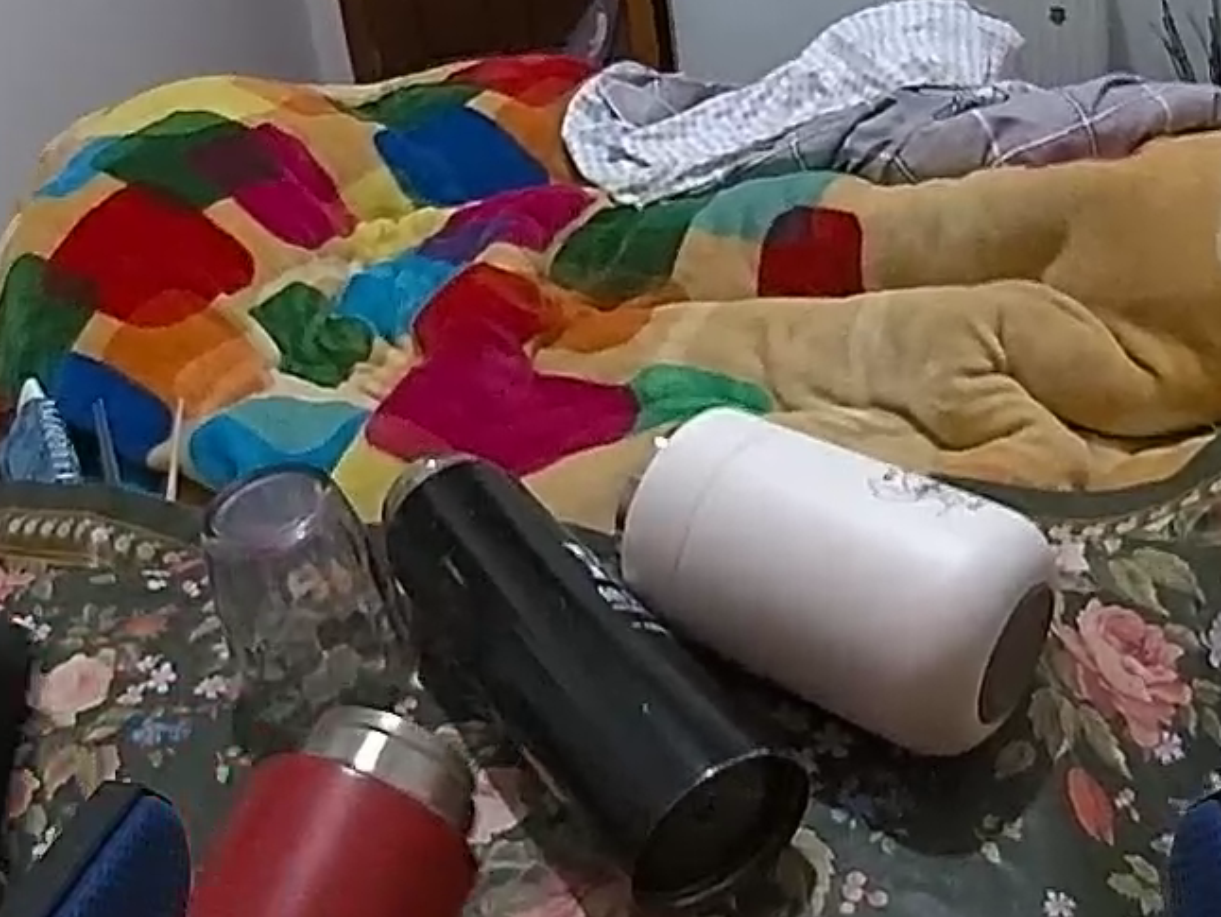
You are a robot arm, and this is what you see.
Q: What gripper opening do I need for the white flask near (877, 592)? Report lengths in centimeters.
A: 7.7 cm
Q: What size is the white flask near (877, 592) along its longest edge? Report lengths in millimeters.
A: 143 mm
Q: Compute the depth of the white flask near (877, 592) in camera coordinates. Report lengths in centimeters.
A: 34.0 cm
